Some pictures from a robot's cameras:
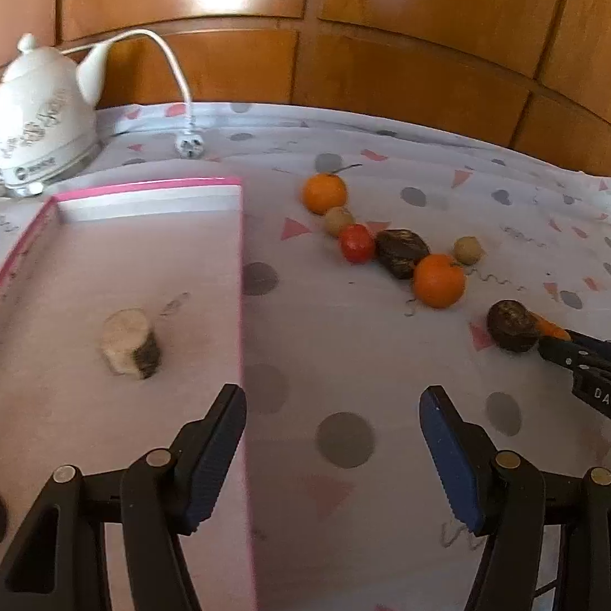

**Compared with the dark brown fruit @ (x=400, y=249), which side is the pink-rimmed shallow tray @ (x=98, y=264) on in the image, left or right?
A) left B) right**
A

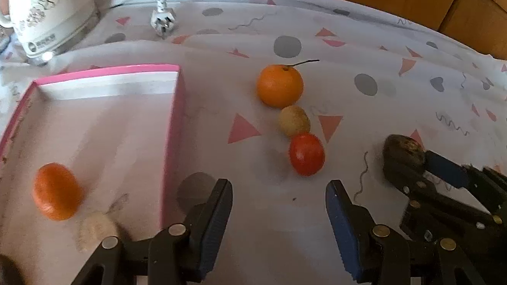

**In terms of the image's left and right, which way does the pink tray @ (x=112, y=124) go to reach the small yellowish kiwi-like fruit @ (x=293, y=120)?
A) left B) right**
B

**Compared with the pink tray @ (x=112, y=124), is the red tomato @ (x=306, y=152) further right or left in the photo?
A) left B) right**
B

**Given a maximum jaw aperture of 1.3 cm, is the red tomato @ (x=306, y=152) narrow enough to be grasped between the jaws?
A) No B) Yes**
A

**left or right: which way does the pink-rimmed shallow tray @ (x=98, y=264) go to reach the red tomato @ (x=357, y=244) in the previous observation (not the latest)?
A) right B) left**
A

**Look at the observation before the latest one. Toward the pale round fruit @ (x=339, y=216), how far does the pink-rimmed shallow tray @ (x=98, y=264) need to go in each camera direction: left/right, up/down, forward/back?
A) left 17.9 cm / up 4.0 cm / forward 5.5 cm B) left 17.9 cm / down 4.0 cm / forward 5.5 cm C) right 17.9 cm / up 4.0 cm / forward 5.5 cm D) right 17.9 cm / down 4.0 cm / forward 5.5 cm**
C

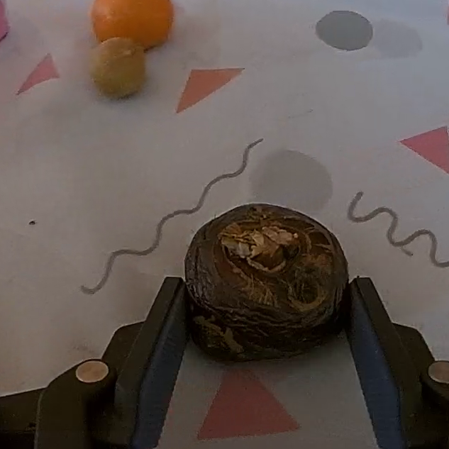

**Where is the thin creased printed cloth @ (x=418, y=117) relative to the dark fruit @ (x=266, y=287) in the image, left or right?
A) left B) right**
B

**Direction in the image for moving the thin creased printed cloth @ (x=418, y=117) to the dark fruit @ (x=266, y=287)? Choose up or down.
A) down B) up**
A

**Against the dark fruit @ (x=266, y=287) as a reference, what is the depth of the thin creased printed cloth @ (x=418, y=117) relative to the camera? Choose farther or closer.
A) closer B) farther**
B

